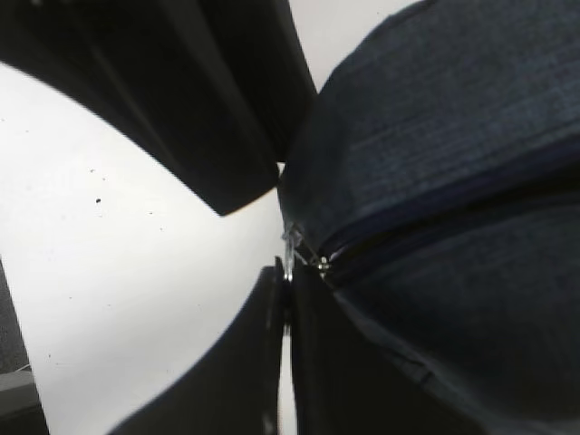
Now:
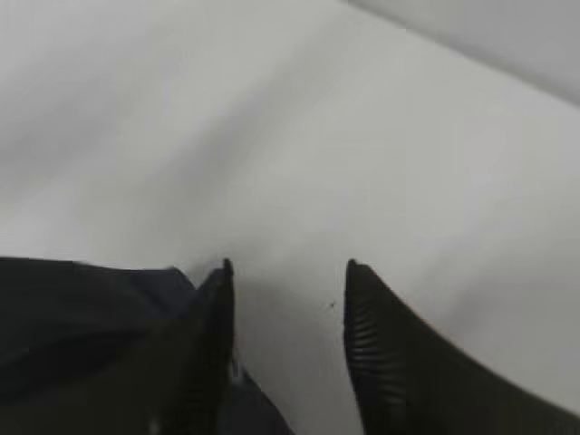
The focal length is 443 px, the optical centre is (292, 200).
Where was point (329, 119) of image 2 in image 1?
out of view
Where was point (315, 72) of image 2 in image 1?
out of view
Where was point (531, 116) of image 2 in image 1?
out of view
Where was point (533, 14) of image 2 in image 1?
out of view
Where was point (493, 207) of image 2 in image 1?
out of view
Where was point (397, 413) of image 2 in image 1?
on the gripper
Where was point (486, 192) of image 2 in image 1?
out of view
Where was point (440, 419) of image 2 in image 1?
on the gripper
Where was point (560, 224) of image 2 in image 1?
out of view
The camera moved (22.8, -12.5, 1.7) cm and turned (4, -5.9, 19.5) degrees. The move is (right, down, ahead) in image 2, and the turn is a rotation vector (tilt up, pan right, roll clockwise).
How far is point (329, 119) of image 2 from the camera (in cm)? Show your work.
Match in image 1: out of view, so can't triangulate
Estimated depth ≈ 32.6 cm
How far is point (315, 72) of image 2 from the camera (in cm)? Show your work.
Match in image 1: out of view, so can't triangulate
Estimated depth ≈ 35.0 cm
